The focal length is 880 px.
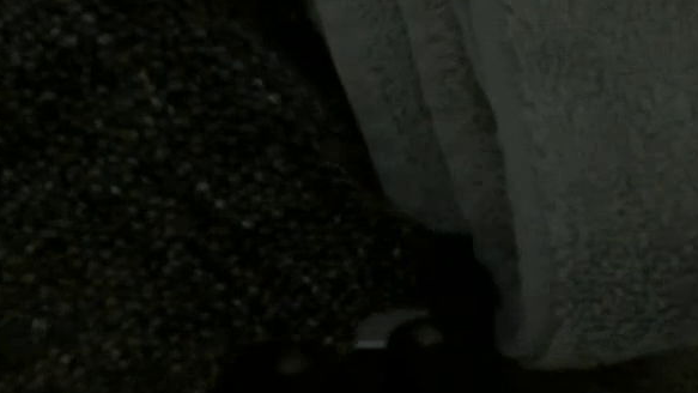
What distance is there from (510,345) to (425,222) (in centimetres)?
2.9

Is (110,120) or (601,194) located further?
(110,120)

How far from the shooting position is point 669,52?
5.77 inches

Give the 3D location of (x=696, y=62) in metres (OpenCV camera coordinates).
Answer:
(0.061, -0.023, 0.148)

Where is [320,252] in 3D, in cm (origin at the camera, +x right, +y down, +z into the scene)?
(-0.5, 1.0, 16.9)

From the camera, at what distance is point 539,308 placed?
0.479ft

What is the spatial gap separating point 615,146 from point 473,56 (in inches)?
1.13

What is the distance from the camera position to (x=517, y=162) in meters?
0.143

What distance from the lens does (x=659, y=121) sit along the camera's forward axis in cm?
14.6

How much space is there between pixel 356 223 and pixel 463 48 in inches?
1.65

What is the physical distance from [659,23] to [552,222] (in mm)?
40

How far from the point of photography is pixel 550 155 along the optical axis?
0.142m

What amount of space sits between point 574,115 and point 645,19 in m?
0.022

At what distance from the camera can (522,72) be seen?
14.2 centimetres

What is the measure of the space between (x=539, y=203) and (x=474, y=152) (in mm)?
15

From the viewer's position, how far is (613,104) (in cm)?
14.4

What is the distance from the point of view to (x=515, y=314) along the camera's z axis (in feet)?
0.498

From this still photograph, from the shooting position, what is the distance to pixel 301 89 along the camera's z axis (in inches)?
6.84

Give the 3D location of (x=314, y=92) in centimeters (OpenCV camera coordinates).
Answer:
(-0.6, -2.0, 17.5)
